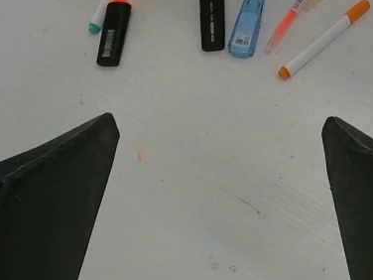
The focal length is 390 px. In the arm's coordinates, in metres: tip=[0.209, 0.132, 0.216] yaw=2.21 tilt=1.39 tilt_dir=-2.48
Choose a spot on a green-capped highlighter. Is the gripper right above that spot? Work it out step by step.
Green-capped highlighter: at (210, 7)
Where the gripper would land: (257, 218)
Error right in the image ≈ -0.045 m
Error up in the image ≈ 0.211 m
Image right, in the arm's axes = (cos(yaw), sin(yaw)) = (cos(2.21), sin(2.21)) = (-0.597, 0.803)
Image up, in the arm's axes = (-sin(yaw), cos(yaw)) = (-0.803, -0.597)
Move = error right · image right + error up · image up = -0.045 · (-0.597, 0.803) + 0.211 · (-0.803, -0.597) = (-0.143, -0.162) m
New position = tip + move = (0.209, 0.132) + (-0.143, -0.162) = (0.066, -0.030) m
Distance to move = √((-0.143)² + (-0.162)²) = 0.216 m
Lined up (within 0.02 m)? 0.216 ≥ 0.02, so no
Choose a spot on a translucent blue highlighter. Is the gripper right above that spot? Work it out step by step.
Translucent blue highlighter: at (249, 22)
Where the gripper would land: (257, 218)
Error right in the image ≈ -0.004 m
Error up in the image ≈ 0.190 m
Image right, in the arm's axes = (cos(yaw), sin(yaw)) = (cos(2.21), sin(2.21)) = (-0.597, 0.803)
Image up, in the arm's axes = (-sin(yaw), cos(yaw)) = (-0.803, -0.597)
Move = error right · image right + error up · image up = -0.004 · (-0.597, 0.803) + 0.190 · (-0.803, -0.597) = (-0.150, -0.117) m
New position = tip + move = (0.209, 0.132) + (-0.150, -0.117) = (0.059, 0.015) m
Distance to move = √((-0.150)² + (-0.117)²) = 0.190 m
Lined up (within 0.02 m)? 0.190 ≥ 0.02, so no
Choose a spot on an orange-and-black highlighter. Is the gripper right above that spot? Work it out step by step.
Orange-and-black highlighter: at (114, 29)
Where the gripper would land: (257, 218)
Error right in the image ≈ -0.148 m
Error up in the image ≈ 0.193 m
Image right, in the arm's axes = (cos(yaw), sin(yaw)) = (cos(2.21), sin(2.21)) = (-0.597, 0.803)
Image up, in the arm's axes = (-sin(yaw), cos(yaw)) = (-0.803, -0.597)
Move = error right · image right + error up · image up = -0.148 · (-0.597, 0.803) + 0.193 · (-0.803, -0.597) = (-0.067, -0.234) m
New position = tip + move = (0.209, 0.132) + (-0.067, -0.234) = (0.142, -0.102) m
Distance to move = √((-0.067)² + (-0.234)²) = 0.243 m
Lined up (within 0.02 m)? 0.243 ≥ 0.02, so no
